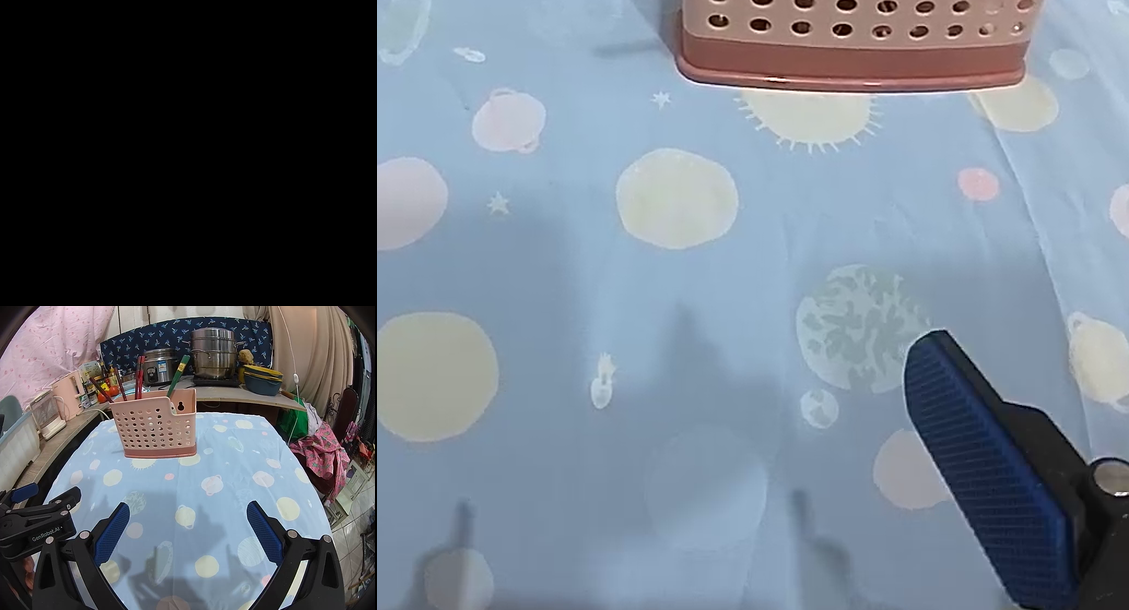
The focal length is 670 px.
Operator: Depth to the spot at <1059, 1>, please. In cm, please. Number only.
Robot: 35.6
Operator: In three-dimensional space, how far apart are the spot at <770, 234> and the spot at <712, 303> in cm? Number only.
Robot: 3.8
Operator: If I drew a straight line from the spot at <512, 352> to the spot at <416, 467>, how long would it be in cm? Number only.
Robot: 5.6
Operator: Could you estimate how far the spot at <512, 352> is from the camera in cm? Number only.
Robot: 23.3
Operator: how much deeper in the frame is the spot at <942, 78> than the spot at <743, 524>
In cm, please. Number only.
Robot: 9.9
